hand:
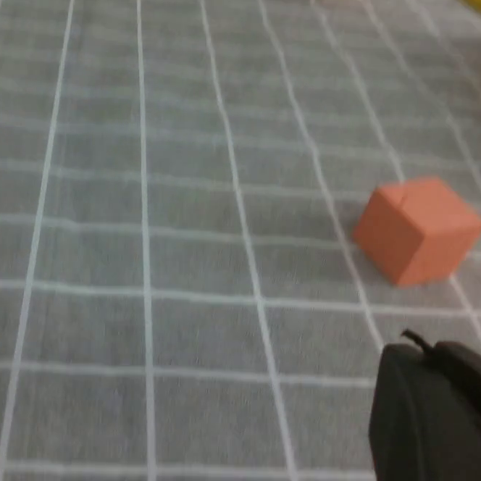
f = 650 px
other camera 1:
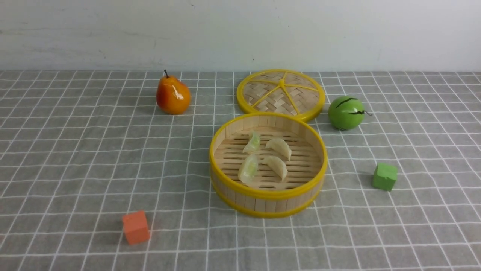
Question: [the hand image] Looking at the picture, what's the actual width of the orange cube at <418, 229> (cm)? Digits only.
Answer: 5.3

